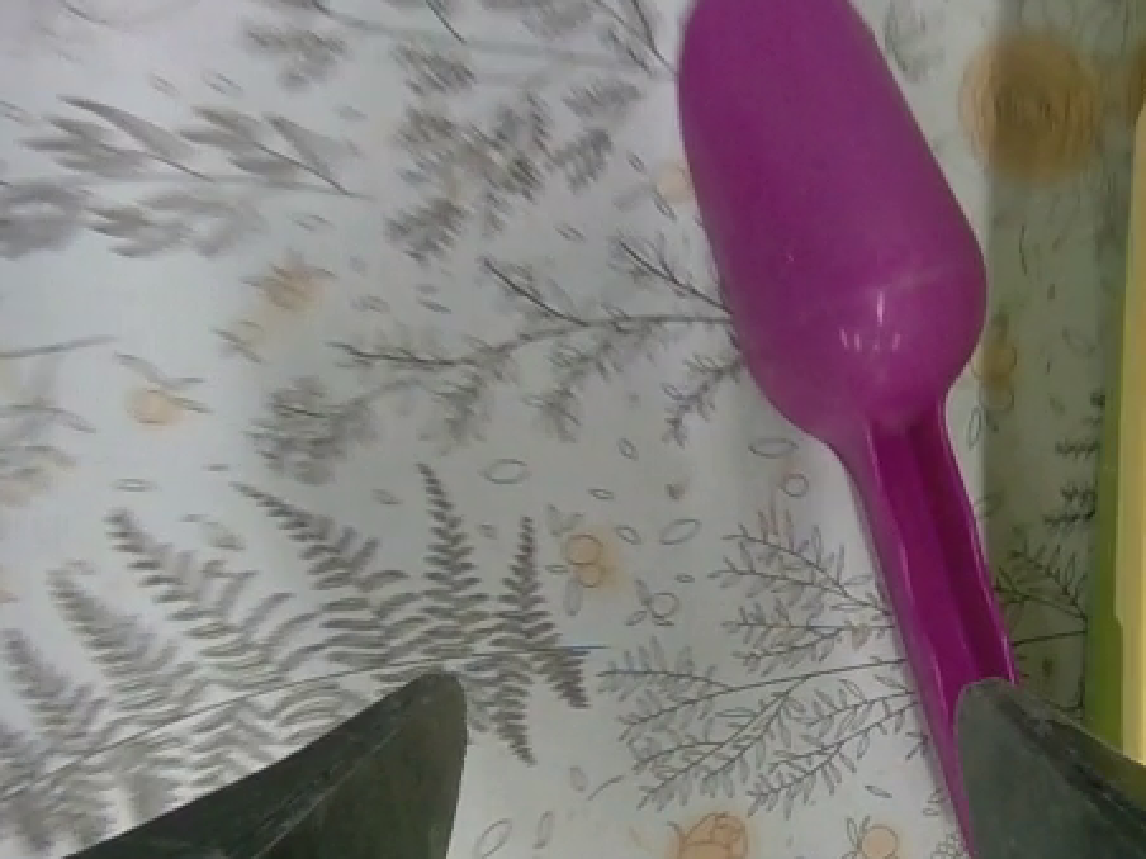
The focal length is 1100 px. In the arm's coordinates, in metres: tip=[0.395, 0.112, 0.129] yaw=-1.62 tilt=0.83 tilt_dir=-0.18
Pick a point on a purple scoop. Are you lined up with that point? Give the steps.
Purple scoop: at (835, 221)
Going straight down, the gripper lands at: (641, 617)
Error right in the picture ≈ 0.041 m
Error up in the picture ≈ 0.090 m
Picture right, in the arm's axes = (cos(yaw), sin(yaw)) = (cos(-1.62), sin(-1.62)) = (-0.049, -0.999)
Picture up, in the arm's axes = (-sin(yaw), cos(yaw)) = (0.999, -0.049)
Move = error right × picture right + error up × picture up = 0.041 × (-0.049, -0.999) + 0.090 × (0.999, -0.049) = (0.088, -0.045) m
Target = tip + move = (0.395, 0.112) + (0.088, -0.045) = (0.483, 0.067) m
Length of the move = √(0.088² + (-0.045)²) = 0.099 m
Lined up (within 0.02 m)? 0.099 ≥ 0.02, so no
